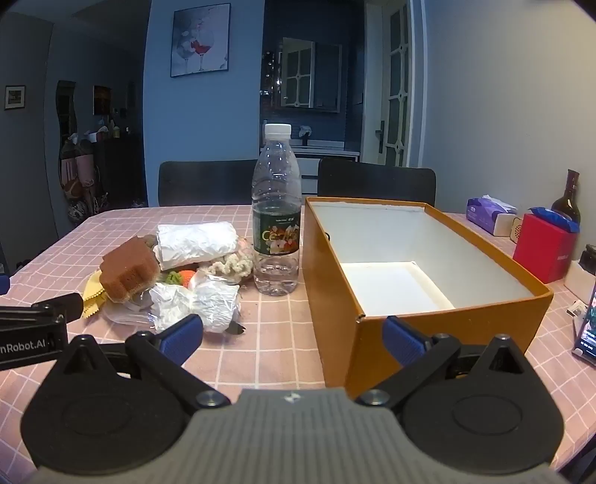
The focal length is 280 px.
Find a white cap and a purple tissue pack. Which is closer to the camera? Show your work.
White cap: at (274, 131), depth ~ 31.0 cm
Purple tissue pack: at (495, 217), depth ~ 64.0 cm
Compare the depths: 31.0 < 64.0
Closer to the camera: white cap
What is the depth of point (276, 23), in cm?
192.0
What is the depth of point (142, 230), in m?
0.602
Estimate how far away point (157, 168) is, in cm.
194.4
